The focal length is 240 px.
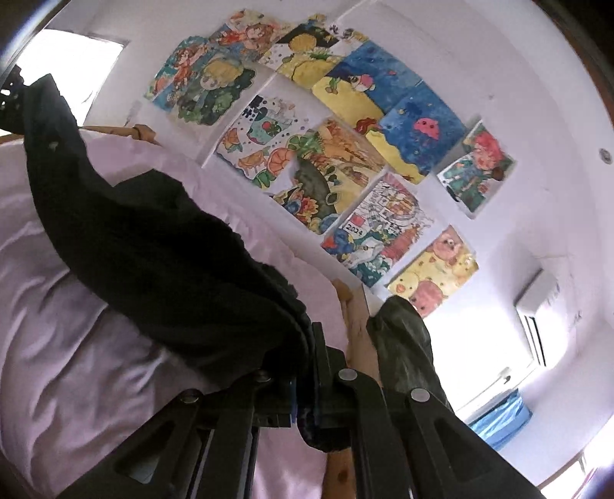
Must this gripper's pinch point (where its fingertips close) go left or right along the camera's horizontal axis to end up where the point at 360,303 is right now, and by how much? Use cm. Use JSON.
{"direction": "right", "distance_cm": 18.9}

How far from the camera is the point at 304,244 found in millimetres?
868

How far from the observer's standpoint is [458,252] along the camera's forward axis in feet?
2.621

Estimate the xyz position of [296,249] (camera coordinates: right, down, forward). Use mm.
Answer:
(-24, -62, 878)

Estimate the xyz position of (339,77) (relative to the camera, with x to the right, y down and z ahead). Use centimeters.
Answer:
(12.5, -64.7, 60.6)

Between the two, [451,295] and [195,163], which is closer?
[195,163]

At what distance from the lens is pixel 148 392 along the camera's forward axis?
7.33 inches

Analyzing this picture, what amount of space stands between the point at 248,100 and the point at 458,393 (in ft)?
6.163

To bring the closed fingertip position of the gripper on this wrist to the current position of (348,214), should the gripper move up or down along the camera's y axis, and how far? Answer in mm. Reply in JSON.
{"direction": "up", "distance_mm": 220}

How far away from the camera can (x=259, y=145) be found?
74.3 cm

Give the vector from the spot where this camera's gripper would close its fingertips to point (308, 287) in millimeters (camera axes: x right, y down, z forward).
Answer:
(13, 24, 535)

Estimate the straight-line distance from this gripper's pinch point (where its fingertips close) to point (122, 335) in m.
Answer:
0.225

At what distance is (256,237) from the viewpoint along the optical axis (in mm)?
722

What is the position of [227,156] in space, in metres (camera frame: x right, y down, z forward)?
(-0.277, -0.402, 0.763)

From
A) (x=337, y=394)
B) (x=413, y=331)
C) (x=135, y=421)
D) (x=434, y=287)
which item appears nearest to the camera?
(x=337, y=394)

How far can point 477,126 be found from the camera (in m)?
0.594

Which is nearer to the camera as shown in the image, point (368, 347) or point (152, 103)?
point (368, 347)

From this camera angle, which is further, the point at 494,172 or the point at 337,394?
the point at 494,172

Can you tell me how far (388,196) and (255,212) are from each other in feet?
1.587

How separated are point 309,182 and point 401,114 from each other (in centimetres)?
42.3

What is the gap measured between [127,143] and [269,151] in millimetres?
489

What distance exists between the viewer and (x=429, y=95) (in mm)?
594

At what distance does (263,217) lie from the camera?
33.33 inches

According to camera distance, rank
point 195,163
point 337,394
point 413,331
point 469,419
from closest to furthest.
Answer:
point 337,394 < point 413,331 < point 195,163 < point 469,419

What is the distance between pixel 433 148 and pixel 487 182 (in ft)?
0.903

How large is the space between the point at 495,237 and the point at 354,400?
3.508 ft

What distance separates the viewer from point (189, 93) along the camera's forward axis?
0.671 meters
